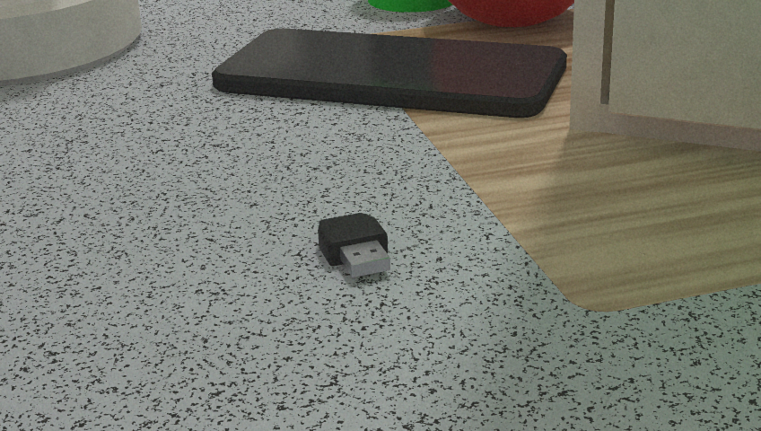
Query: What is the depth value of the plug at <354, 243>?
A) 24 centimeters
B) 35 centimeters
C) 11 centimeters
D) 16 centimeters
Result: B) 35 centimeters
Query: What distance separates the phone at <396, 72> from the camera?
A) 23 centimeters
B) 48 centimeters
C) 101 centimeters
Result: B) 48 centimeters
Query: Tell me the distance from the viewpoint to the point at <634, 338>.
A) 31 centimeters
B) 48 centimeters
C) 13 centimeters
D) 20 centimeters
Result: A) 31 centimeters
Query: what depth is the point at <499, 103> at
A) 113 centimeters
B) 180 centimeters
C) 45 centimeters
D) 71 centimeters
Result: C) 45 centimeters
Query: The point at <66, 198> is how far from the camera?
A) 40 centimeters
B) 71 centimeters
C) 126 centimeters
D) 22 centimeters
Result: A) 40 centimeters
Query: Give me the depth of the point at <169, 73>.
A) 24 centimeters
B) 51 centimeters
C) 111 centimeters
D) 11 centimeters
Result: B) 51 centimeters
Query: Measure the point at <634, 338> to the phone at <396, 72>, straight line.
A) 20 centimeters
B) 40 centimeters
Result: A) 20 centimeters
